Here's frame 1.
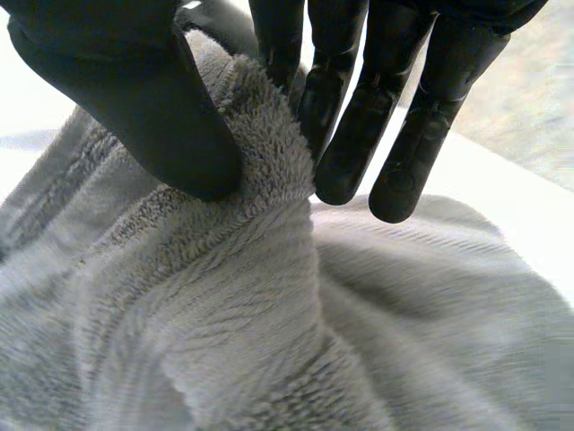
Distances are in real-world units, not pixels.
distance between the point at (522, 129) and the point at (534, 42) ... 15.3 cm
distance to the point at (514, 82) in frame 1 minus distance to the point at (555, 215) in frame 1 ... 12.8 cm
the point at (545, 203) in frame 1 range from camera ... 56.4 cm
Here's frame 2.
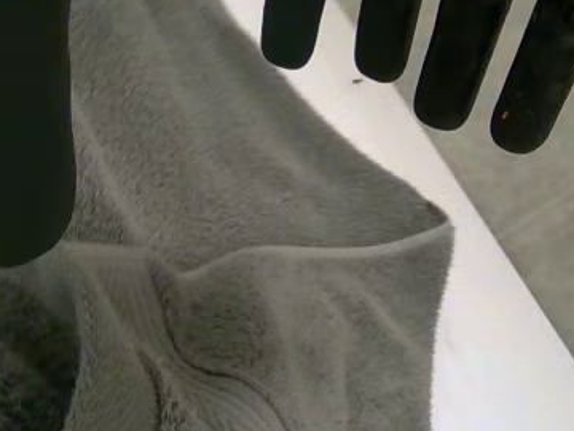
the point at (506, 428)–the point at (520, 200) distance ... 29.8 cm
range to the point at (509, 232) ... 69.3 cm
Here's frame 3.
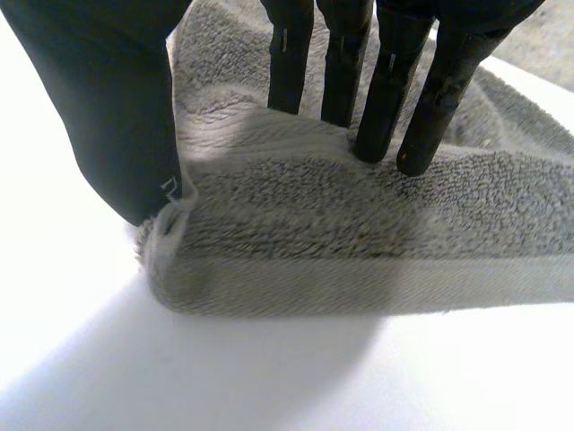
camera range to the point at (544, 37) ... 54.7 cm
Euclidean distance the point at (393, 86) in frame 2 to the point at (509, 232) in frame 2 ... 23.8 cm
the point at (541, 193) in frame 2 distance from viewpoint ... 67.4 cm
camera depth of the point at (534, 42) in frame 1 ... 63.0 cm
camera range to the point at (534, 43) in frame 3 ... 55.6 cm
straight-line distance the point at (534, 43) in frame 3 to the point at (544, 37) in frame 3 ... 1.4 cm
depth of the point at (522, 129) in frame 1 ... 65.8 cm
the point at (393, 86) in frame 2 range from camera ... 79.9 cm
